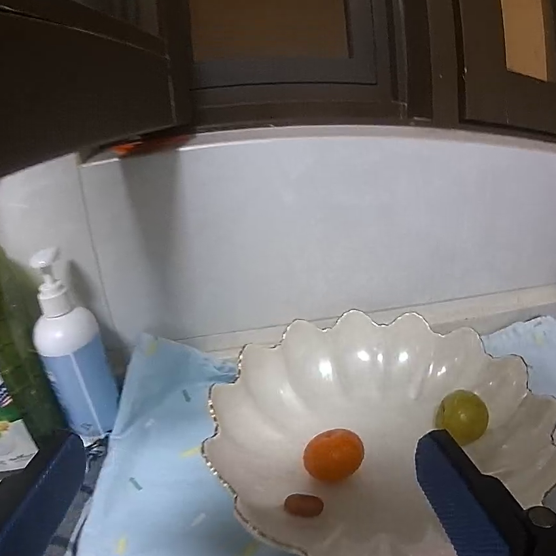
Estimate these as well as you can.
- Is it the orange near (333, 456) or the white scalloped ceramic bowl near (362, 376) that's farther from the camera? Tell me briefly.
- I think the white scalloped ceramic bowl.
- Check whether the orange near (333, 456) measures more than 0.066 meters from side to side.
- Nope.
